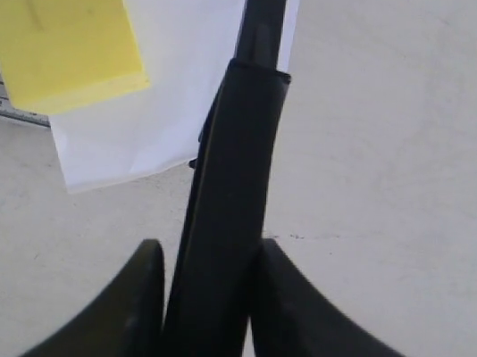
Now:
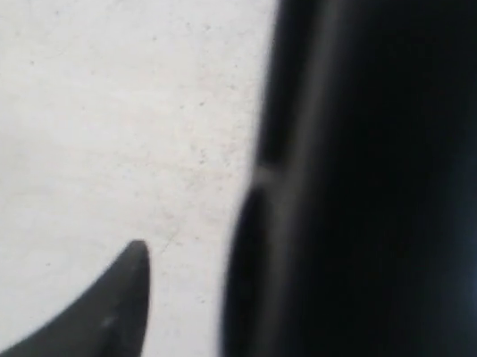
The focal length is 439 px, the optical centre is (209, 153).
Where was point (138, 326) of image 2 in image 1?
on the gripper
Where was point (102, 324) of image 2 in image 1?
on the gripper
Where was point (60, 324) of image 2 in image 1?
on the gripper
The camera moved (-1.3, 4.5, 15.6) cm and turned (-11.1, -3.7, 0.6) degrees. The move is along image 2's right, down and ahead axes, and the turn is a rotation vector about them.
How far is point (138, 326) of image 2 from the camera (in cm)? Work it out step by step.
In image 1: it moves with the camera, so can't triangulate
Depth ≈ 9.8 cm
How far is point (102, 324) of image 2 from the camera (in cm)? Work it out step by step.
In image 1: it moves with the camera, so can't triangulate
Depth ≈ 7.6 cm
